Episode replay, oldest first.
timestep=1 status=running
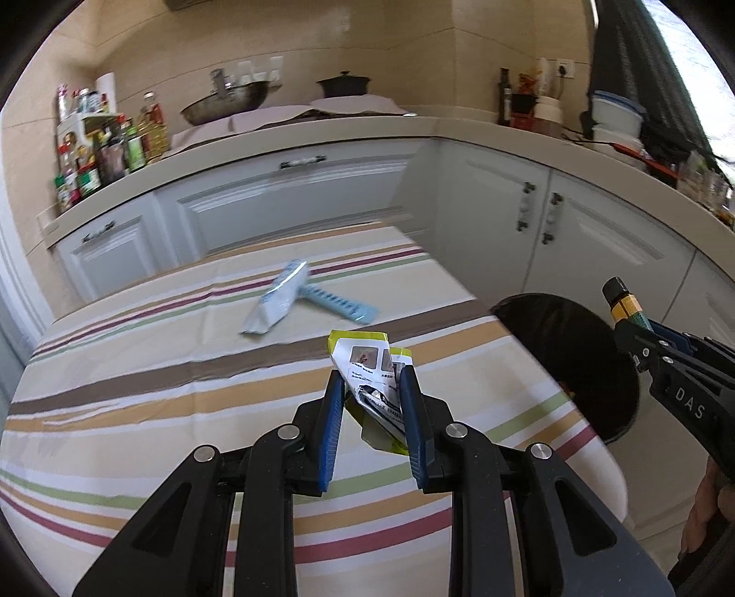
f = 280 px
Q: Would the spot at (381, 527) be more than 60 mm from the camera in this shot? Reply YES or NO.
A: YES
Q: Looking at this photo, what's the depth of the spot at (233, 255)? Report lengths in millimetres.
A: Approximately 405 mm.
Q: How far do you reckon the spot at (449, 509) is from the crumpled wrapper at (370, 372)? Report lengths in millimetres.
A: I get 110 mm.
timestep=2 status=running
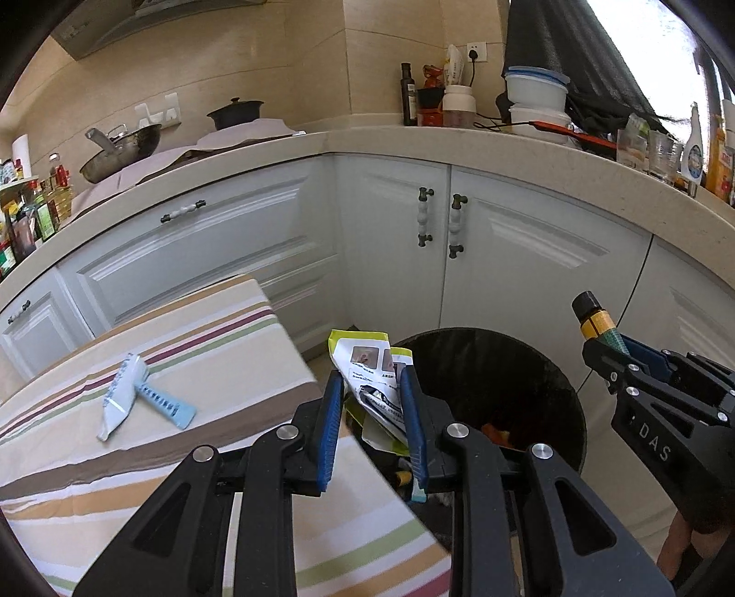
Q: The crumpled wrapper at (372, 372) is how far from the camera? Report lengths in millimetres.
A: About 118 mm.
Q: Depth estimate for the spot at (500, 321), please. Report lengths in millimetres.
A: Somewhere near 477 mm.
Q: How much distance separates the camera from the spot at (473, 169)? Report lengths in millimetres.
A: Maybe 387 mm.
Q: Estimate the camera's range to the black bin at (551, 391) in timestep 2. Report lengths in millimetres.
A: It's 295 mm away.
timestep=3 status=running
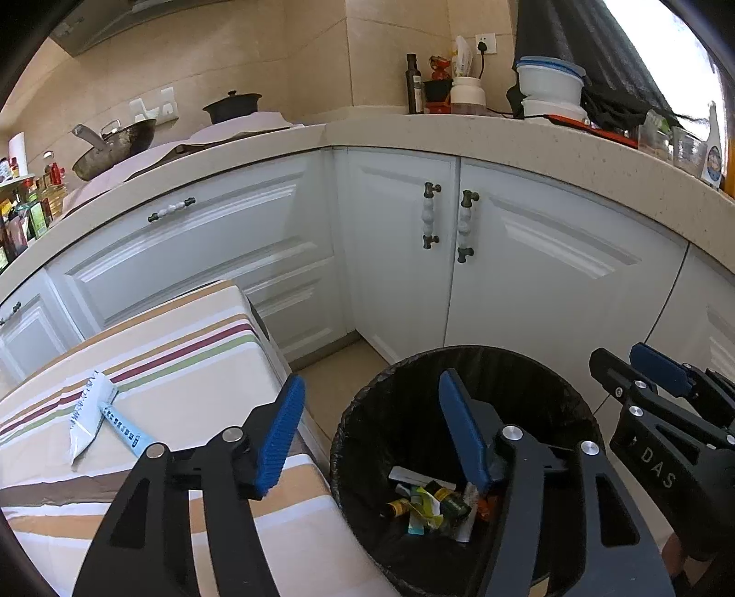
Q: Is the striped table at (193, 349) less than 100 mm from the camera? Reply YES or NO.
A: NO
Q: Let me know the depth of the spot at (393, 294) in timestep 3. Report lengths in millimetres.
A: Estimated at 685 mm.
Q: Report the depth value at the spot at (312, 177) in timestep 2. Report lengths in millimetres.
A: 689 mm, roughly.
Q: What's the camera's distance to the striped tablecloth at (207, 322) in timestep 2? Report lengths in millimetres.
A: Looks like 303 mm.
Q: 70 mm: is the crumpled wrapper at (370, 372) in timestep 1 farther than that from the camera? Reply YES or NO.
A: YES
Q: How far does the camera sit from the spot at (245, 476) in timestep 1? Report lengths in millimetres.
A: Approximately 61 mm.
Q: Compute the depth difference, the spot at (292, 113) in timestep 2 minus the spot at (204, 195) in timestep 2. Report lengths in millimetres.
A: Just about 449 mm.
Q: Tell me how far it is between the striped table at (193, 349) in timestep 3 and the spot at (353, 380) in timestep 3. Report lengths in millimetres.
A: Close to 731 mm.
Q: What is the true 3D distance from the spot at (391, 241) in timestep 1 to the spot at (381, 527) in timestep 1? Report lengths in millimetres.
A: approx 361 mm
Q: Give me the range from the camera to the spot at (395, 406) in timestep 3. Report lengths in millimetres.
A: Its depth is about 302 mm.
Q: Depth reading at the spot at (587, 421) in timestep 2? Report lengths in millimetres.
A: About 362 mm from the camera.
